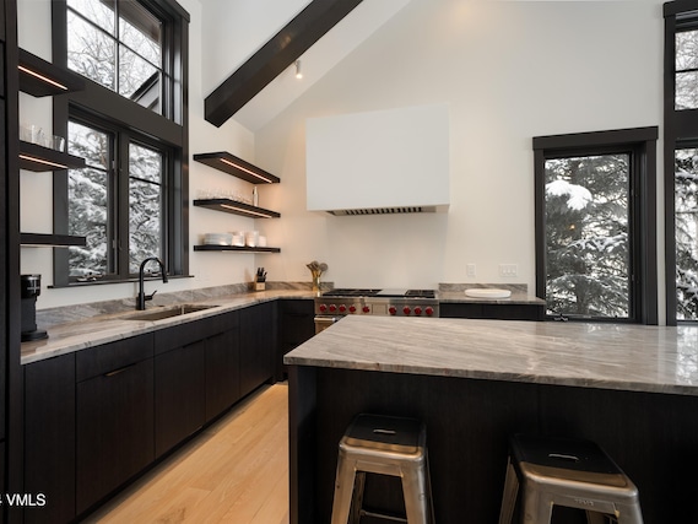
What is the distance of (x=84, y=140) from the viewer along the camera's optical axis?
2238 mm

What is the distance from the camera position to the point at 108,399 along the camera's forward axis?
1650 mm

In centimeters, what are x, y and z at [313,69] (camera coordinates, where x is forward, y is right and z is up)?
(371, -37, 203)

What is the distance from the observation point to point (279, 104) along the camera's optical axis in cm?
388

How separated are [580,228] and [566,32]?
5.97ft

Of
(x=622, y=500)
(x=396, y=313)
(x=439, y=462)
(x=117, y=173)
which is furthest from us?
(x=396, y=313)

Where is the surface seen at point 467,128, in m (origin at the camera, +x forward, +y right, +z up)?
(3.48, 1.18, 1.33)

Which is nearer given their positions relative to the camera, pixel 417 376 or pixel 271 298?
pixel 417 376

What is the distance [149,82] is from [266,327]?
2229mm

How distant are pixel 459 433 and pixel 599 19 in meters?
3.85

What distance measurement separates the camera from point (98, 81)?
2.33 metres

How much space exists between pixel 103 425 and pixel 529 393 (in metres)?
1.84

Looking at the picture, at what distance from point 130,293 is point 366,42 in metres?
3.32

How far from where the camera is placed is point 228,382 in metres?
2.63

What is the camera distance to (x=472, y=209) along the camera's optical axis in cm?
349

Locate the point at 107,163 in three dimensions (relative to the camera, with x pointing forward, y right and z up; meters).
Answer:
(2.41, -1.66, 0.67)

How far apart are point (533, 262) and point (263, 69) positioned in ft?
10.1

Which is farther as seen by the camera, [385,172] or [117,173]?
[385,172]

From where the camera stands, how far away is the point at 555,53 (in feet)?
10.7

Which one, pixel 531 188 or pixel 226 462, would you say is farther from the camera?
pixel 531 188

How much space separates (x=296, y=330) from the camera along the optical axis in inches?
132

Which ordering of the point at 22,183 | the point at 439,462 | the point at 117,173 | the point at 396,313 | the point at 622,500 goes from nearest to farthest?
the point at 622,500 < the point at 439,462 < the point at 22,183 < the point at 117,173 < the point at 396,313

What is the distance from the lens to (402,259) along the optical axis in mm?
3690
